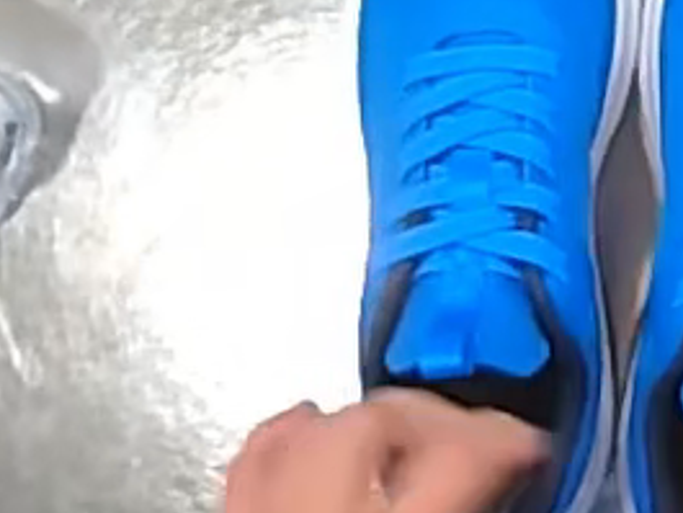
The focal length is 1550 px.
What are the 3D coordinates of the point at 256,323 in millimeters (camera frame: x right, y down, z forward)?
(-30, 24, 560)

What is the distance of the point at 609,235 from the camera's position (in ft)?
1.671

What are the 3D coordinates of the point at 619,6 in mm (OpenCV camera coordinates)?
(88, -79, 484)

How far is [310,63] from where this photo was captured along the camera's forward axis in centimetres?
54.7

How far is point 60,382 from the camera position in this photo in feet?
1.847

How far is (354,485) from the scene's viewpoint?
39.2 cm

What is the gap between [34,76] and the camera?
0.555 meters

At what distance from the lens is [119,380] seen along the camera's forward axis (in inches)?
22.03

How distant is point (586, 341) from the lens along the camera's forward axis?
17.36 inches

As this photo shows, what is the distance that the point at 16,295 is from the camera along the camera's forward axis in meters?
0.560

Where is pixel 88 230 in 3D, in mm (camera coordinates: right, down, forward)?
(-87, -9, 553)

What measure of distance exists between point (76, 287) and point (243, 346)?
0.062 m

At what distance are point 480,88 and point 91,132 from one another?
0.535 feet

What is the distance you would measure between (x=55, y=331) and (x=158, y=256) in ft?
0.149

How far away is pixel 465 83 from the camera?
0.448 meters
